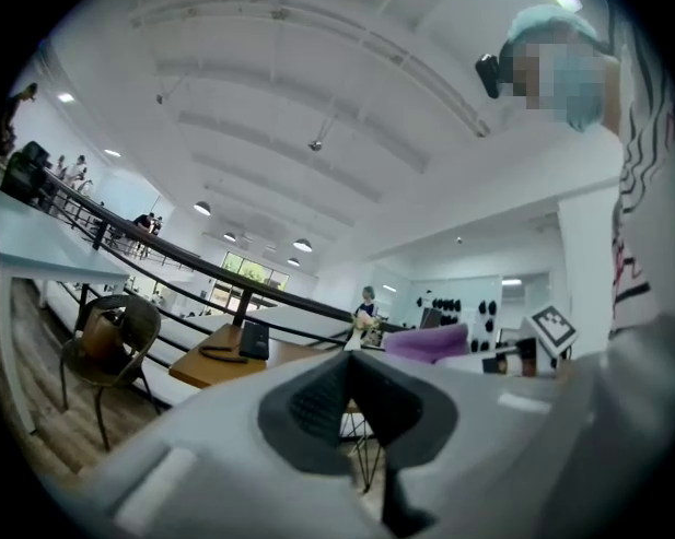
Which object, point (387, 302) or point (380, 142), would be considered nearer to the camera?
point (380, 142)

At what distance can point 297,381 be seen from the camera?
6.4cm

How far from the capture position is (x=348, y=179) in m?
3.974

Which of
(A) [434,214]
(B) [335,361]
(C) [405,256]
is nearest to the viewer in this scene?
(B) [335,361]

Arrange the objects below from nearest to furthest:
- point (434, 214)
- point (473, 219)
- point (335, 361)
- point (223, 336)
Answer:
point (335, 361) < point (223, 336) < point (473, 219) < point (434, 214)

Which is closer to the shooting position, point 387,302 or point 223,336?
point 223,336

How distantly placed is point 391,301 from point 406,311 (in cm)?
63.8

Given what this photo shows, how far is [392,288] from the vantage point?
527.7cm

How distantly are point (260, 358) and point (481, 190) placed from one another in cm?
283.6

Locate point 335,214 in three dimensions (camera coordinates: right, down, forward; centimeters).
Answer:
(-7.7, -177.9, 521.3)

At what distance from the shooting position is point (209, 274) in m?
1.037

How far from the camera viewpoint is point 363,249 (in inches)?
159.03

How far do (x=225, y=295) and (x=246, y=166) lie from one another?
4.839 meters

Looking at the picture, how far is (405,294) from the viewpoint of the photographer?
17.474 ft

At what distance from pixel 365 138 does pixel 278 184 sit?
3.025 m

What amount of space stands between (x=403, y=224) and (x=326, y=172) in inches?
94.08

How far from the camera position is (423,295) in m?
4.718

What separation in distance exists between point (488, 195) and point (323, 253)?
18.921 feet

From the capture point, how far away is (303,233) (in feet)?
20.978

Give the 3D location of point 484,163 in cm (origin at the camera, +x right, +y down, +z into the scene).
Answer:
(208.6, -154.9, 163.6)

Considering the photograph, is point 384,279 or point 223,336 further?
point 384,279

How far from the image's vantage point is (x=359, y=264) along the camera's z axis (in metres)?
4.489

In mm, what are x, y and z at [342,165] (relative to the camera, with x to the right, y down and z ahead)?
(115, -2499, 3592)
